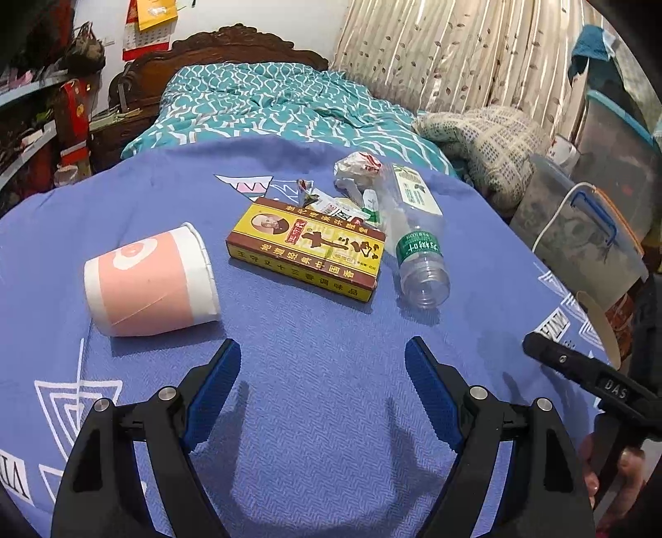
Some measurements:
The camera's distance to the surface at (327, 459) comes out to eleven centimetres.
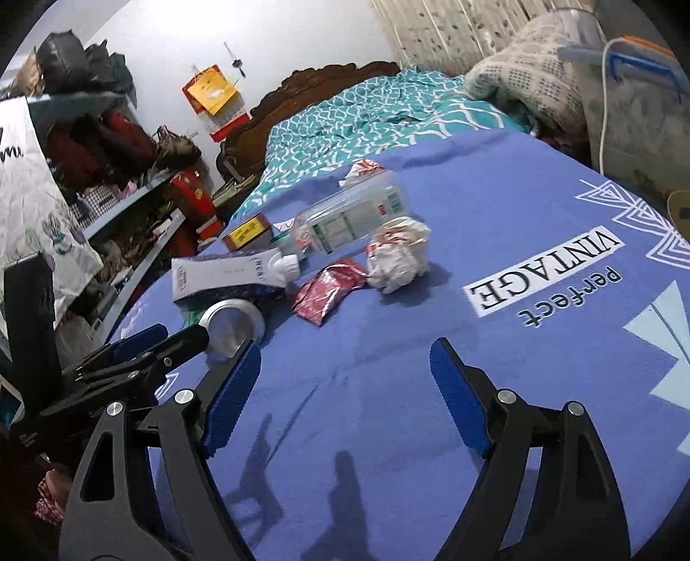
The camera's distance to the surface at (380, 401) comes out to fifteen centimetres.
